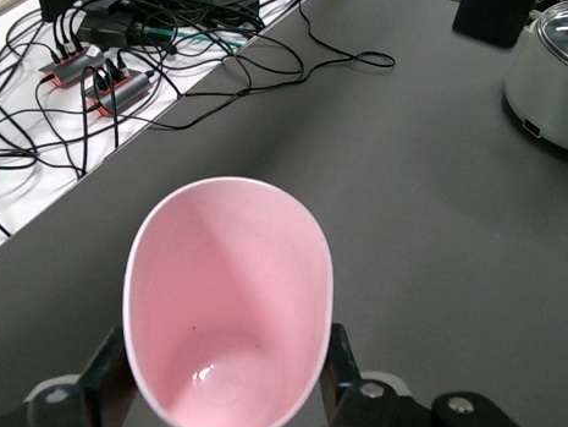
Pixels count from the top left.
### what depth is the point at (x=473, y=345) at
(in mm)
549mm

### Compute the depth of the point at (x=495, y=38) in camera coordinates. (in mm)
245mm

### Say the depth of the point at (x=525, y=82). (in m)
0.746m

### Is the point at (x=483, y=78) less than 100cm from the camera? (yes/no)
Yes

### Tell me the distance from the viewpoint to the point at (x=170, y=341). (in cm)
18.4cm

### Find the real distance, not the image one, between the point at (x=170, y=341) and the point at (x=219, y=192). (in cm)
6.5cm

